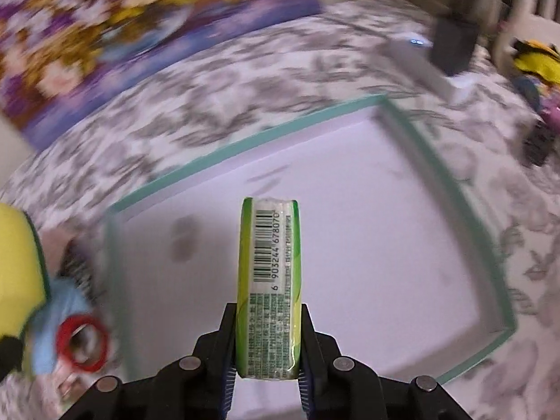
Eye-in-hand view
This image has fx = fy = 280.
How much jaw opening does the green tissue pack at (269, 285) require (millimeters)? 20 millimeters
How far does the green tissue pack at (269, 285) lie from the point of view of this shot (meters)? 0.085 meters
